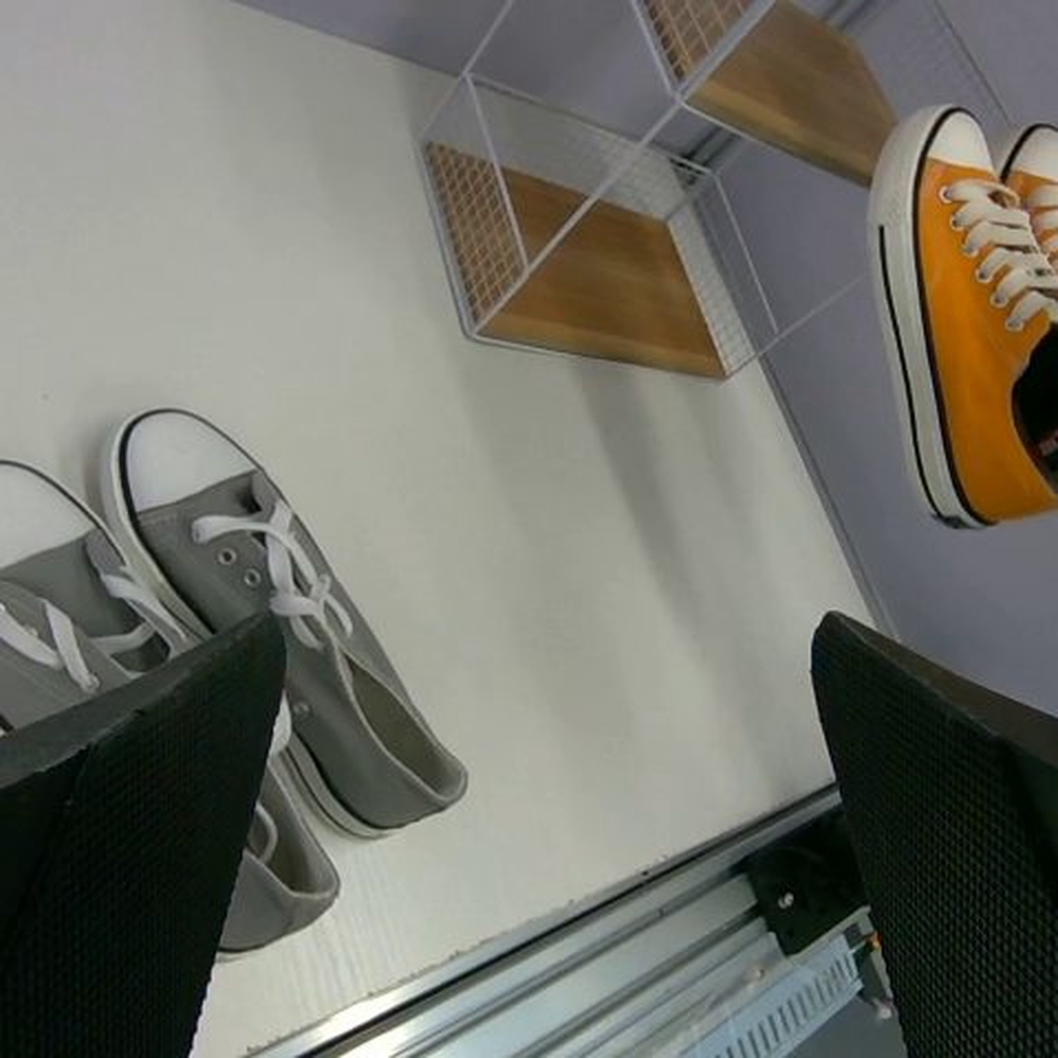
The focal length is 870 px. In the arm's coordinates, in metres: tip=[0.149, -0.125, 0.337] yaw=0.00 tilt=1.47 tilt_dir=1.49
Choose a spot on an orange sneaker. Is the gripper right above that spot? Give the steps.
Orange sneaker: pixel (968, 287)
Where the gripper would land: (116, 904)
Offset right in the image ≈ 0.292 m
Offset up in the image ≈ 0.294 m
Image right, in the arm's axes = (cos(yaw), sin(yaw)) = (cos(0.00), sin(0.00)) = (1.000, 0.000)
Image up, in the arm's axes = (-sin(yaw), cos(yaw)) = (0.000, 1.000)
Move = offset right × image right + offset up × image up = 0.292 × (1.000, 0.000) + 0.294 × (0.000, 1.000) = (0.292, 0.294) m
Target = tip + move = (0.149, -0.125) + (0.292, 0.294) = (0.441, 0.169) m
Distance to move = √(0.292² + 0.294²) = 0.414 m
Lined up (within 0.02 m)? 0.414 ≥ 0.02, so no
